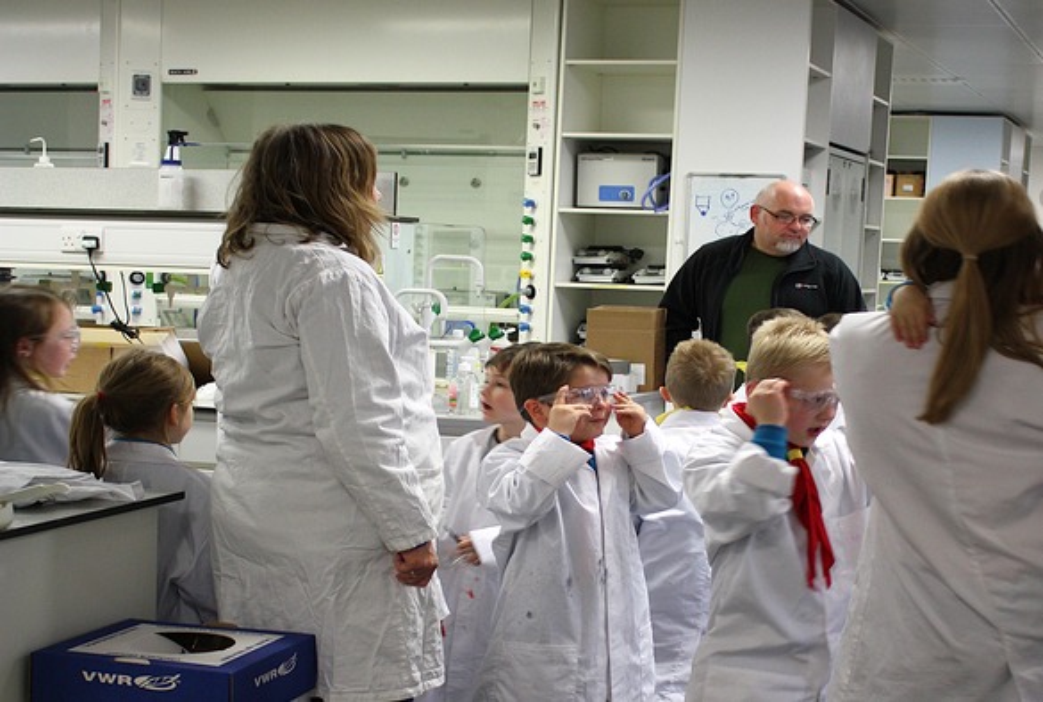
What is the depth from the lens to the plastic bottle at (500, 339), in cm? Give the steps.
Edge pixels: (494, 324), (494, 354)
True size across the line of sight ≈ 10.2 cm
Size in the image = 354 - 324 = 30 px
Focal length ≈ 1300 px
Depth = focal length · true size / size in the image = 1300 · 10.2 / 30 = 442.0 cm
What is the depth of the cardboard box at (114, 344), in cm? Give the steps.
Edge pixels: (50, 383), (181, 346)
True size across the line of sight ≈ 39.2 cm
Size in the image = √((181 - 50)² + (383 - 346)²) = 136 px
Depth = focal length · true size / size in the image = 1300 · 39.2 / 136 = 374.7 cm
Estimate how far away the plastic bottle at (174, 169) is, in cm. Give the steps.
Edge pixels: (174, 129), (170, 209)
True size across the line of sight ≈ 23.0 cm
Size in the image = √((174 - 170)² + (209 - 129)²) = 80 px
Depth = focal length · true size / size in the image = 1300 · 23.0 / 80 = 373.8 cm
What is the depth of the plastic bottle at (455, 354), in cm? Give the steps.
Edge pixels: (463, 334), (446, 377)
True size across the line of sight ≈ 15.3 cm
Size in the image = √((463 - 446)² + (377 - 334)²) = 46 px
Depth = focal length · true size / size in the image = 1300 · 15.3 / 46 = 432.4 cm
